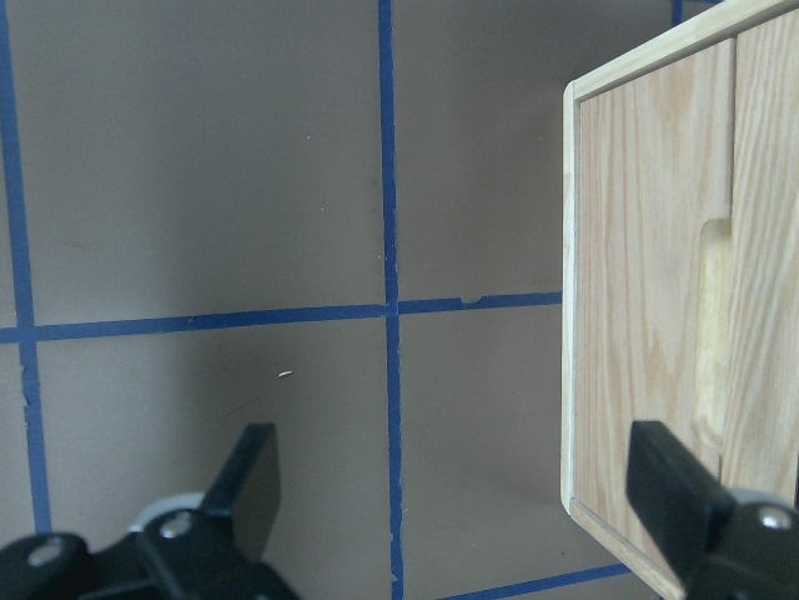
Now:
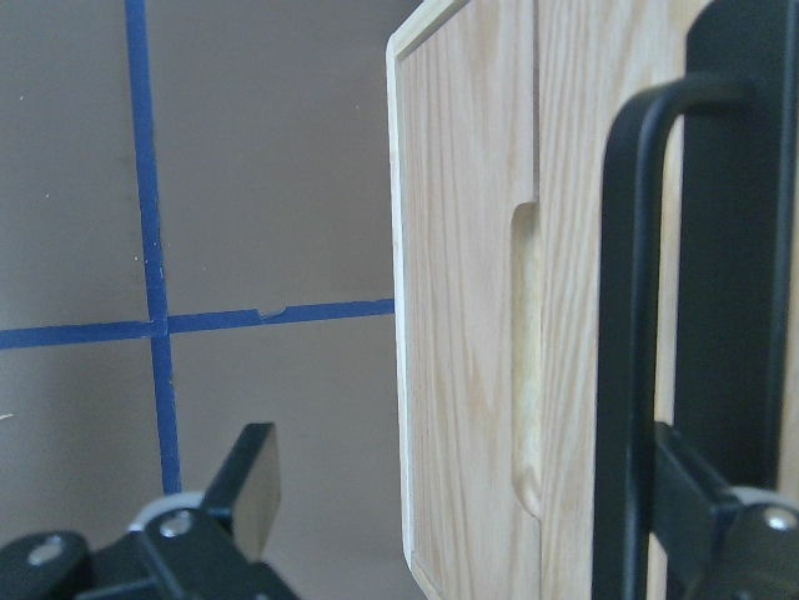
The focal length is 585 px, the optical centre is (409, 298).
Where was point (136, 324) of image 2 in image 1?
[377, 306]
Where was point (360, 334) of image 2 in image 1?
[536, 319]
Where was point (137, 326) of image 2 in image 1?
[377, 308]
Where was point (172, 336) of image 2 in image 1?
[401, 317]
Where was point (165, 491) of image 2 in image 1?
[389, 436]
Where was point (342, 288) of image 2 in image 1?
[524, 282]
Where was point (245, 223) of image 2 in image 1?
[455, 230]
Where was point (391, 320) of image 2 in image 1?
[559, 309]
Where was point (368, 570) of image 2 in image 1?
[535, 511]
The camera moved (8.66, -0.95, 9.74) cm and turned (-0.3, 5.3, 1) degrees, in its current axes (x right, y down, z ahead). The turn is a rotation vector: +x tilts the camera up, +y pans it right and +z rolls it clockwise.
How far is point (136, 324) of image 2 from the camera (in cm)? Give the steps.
Match in image 1: (377, 306)
Lens distortion: small
Corrected for the turn = (377, 306) rotated by (0.3, -5.3, -1) degrees = (322, 304)
Shift in x = 322 - 136 = 186 px
Pixels from centre = 322 - 409 = -87 px
Depth = (focal length × move right - pixels from centre × move ahead) / shift = (585 × 8.66 - (-87) × 9.74) / 186 = (5066.1 - (-847.38)) / 186 = 5913.48 / 186 = 31.8 cm
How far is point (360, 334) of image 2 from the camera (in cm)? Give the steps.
Match in image 1: (536, 319)
Lens distortion: small
Corrected for the turn = (536, 319) rotated by (0.3, -5.3, -1) degrees = (481, 314)
Shift in x = 481 - 360 = 121 px
Pixels from centre = 481 - 409 = 72 px
Depth = (focal length × move right - pixels from centre × move ahead) / shift = (585 × 8.66 - 72 × 9.74) / 121 = (5066.1 - 701.28) / 121 = 4364.82 / 121 = 36.1 cm
